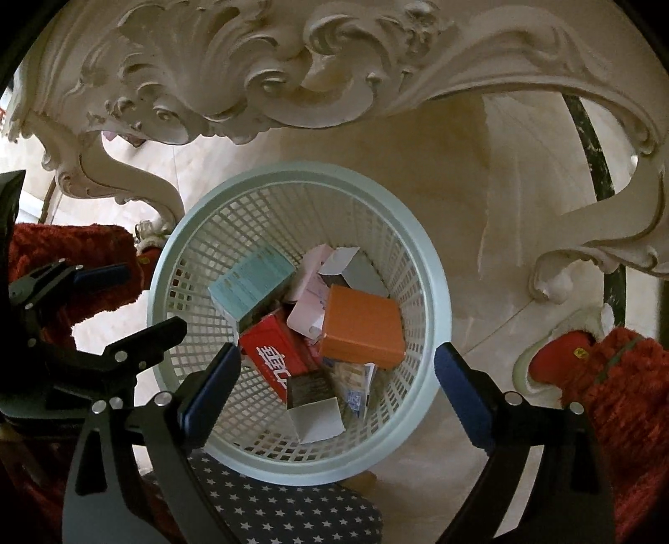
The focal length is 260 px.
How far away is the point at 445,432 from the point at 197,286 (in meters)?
0.396

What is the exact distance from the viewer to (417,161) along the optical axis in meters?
0.399

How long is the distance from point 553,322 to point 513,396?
0.392 metres

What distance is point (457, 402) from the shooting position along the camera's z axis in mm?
81

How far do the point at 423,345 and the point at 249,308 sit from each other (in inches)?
6.13

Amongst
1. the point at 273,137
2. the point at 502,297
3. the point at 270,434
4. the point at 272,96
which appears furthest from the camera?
the point at 273,137

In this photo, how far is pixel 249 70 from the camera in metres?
0.079

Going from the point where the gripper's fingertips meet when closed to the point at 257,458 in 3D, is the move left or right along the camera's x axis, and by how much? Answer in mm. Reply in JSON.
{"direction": "left", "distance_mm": 70}

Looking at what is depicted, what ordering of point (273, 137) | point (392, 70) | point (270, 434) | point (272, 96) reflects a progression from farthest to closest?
point (273, 137) → point (270, 434) → point (272, 96) → point (392, 70)

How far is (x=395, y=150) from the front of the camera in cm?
41.0

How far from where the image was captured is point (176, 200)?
407 mm

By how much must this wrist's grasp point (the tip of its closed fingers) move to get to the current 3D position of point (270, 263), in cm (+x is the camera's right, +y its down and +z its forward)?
(-7.1, -4.7, 12.1)

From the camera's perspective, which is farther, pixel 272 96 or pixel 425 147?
pixel 425 147

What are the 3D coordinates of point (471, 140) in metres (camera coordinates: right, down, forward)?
(0.245, -0.250, 0.389)

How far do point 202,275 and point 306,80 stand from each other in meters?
0.196

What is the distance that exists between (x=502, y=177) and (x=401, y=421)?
43.1 centimetres

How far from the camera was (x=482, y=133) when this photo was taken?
0.389 metres

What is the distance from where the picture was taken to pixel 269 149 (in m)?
0.466

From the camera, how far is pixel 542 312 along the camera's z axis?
320 mm

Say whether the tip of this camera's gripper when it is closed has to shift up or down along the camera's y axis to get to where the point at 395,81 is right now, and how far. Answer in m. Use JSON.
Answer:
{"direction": "up", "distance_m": 0.114}

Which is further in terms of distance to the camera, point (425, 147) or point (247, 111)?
point (425, 147)

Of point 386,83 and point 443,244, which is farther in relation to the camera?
point 443,244

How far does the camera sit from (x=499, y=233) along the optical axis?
0.357 m

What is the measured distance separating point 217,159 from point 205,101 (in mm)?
486

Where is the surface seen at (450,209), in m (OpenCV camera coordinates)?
(0.176, -0.103, 0.377)

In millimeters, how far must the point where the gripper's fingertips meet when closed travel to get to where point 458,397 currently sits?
66

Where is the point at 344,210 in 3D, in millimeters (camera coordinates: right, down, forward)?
(4, -51, 203)
